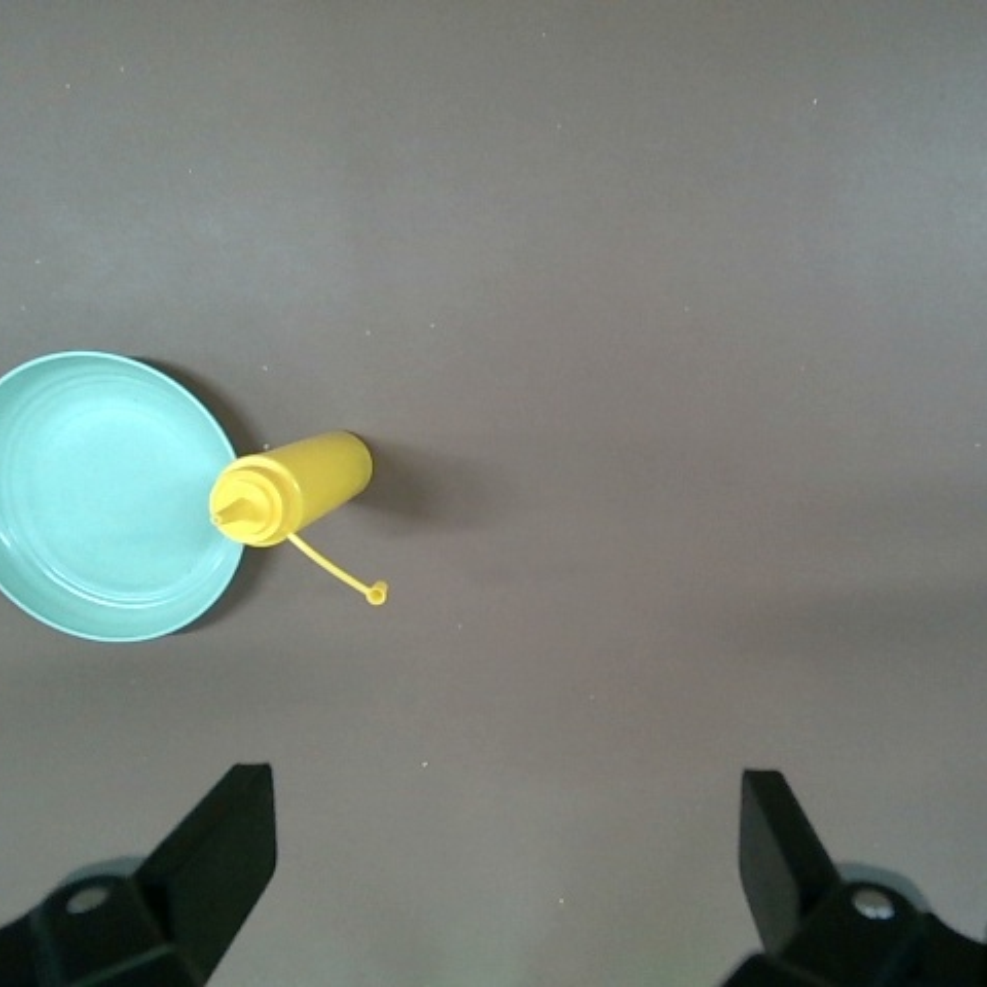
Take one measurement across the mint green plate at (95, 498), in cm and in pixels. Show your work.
Physical span ≈ 19.8 cm
Edge pixels: (81, 352), (110, 641)
Span in pixels = sqrt((110 - 81)^2 + (641 - 352)^2) = 290 px
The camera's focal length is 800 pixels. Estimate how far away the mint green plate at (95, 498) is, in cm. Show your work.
Distance = focal length * physical span / span in pixels = 800 * 19.8 / 290 = 54.6 cm
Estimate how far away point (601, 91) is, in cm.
49.2
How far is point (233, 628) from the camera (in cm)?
57.0
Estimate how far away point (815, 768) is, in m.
0.578
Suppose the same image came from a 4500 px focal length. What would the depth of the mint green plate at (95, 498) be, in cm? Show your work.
Distance = focal length * physical span / span in pixels = 4500 * 19.8 / 290 = 307.2 cm
